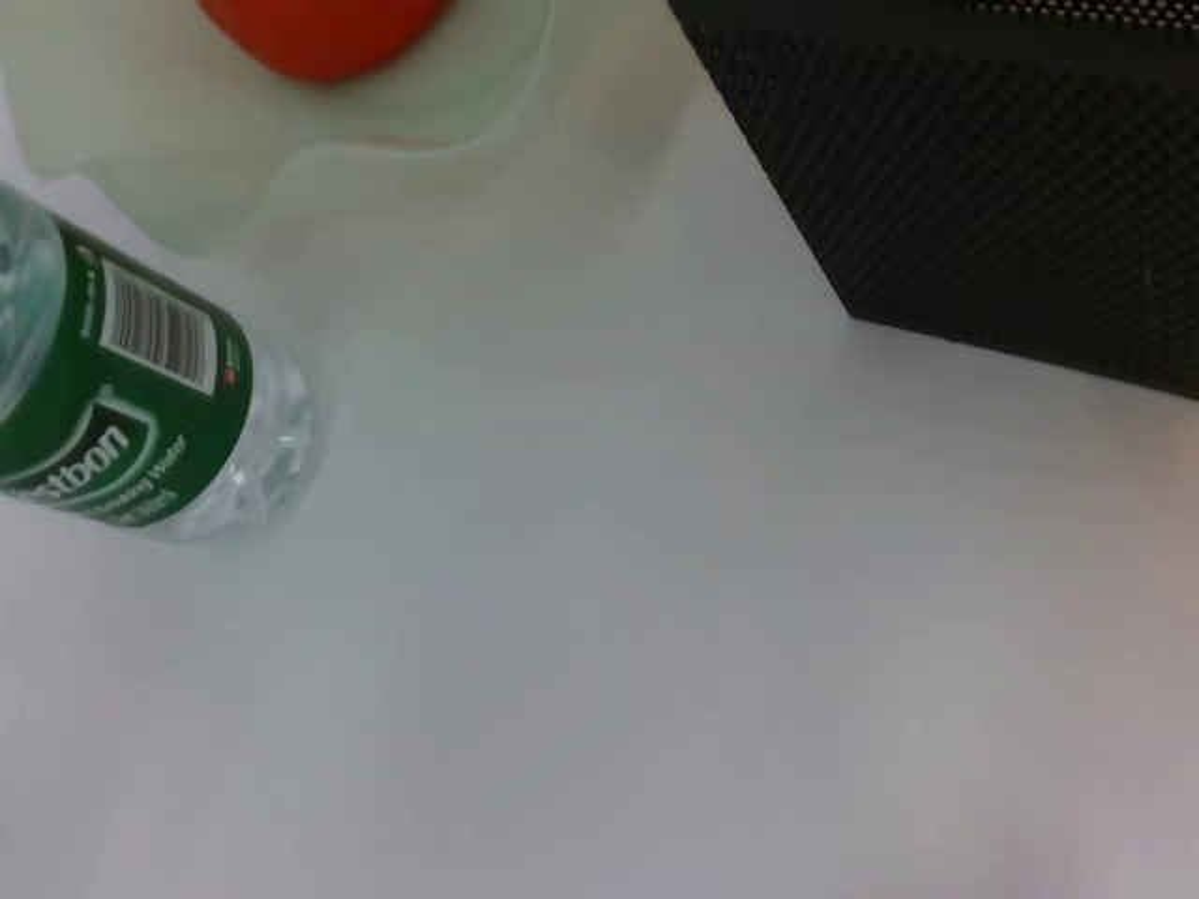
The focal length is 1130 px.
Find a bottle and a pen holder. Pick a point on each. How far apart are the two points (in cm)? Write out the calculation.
Bottle: at (130, 403), depth ≈ 23.7 cm
Pen holder: at (1012, 190), depth ≈ 16.3 cm
Offset in the image plane ≈ 15.9 cm
Depth offset = 23.7 − 16.3 = 7.4 cm
Total distance = √(offset in the image plane² + depth offset²) = √(15.9² + 7.4²) = 17.5 cm
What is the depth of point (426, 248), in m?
0.295
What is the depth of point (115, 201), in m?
0.341
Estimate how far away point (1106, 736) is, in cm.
19.9
